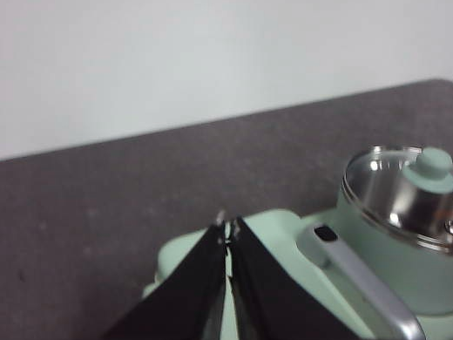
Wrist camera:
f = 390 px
If only the right half of the picture were blacked out, would the silver handle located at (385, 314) be mostly blacked out too?
(1) no
(2) yes
2
If you cut the photo in half but wanted to keep the silver handle, which half would you keep, right or left?
(1) left
(2) right
2
Reading the picture as a north-up map, is the lid further north than the silver handle?
(1) yes
(2) no
1
To reach the lid from the image centre, should the gripper move towards or away from the image's right edge?
(1) away from
(2) towards
2
A hand reaching in from which edge of the photo is more likely to knock the lid, left or right?
(1) right
(2) left
1
Once the picture is rotated 180 degrees, which would have the larger top-origin y pixel value, the lid or the silver handle?
(1) the lid
(2) the silver handle
1
